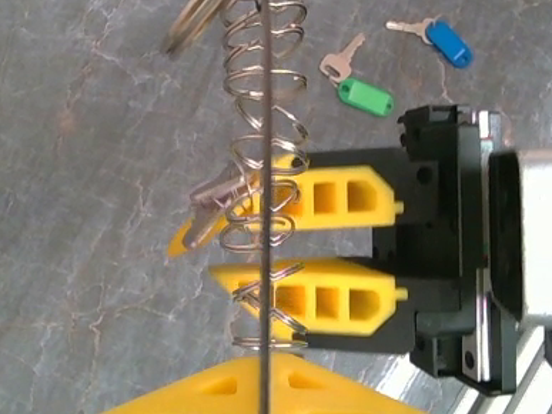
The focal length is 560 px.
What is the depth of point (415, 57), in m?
0.48
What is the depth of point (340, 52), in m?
0.47
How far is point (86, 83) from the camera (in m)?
0.43
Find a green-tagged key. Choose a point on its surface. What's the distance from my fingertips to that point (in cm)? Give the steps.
Where the fingertips would meet: at (259, 380), depth: about 9.4 cm
Green-tagged key: at (355, 93), depth: about 45.9 cm
Ahead = object depth - fingertip depth = 45.9 - 9.4 = 36.5 cm
Right of the fingertips: about 8.3 cm
Down from the fingertips: about -9.9 cm
Distance = sqrt(ahead^2 + right^2 + down^2) = sqrt(36.5^2 + 8.3^2 + (-9.9)^2) = 38.7 cm
